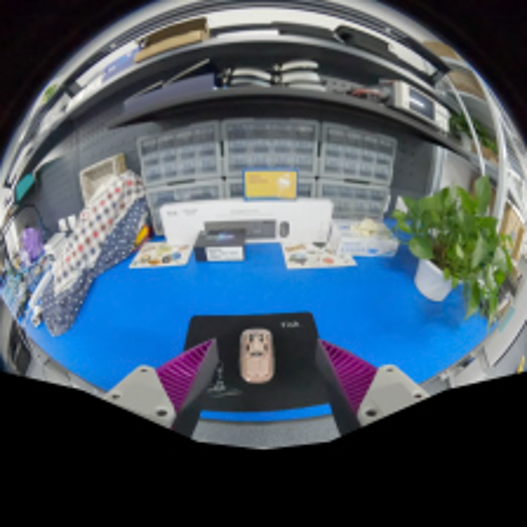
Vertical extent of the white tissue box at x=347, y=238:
3.7in
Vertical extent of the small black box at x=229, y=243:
2.2in
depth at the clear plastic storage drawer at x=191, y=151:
21.3in
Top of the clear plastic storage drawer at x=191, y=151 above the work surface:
14.8in
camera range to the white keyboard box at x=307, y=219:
24.2in
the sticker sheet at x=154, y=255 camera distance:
24.4in
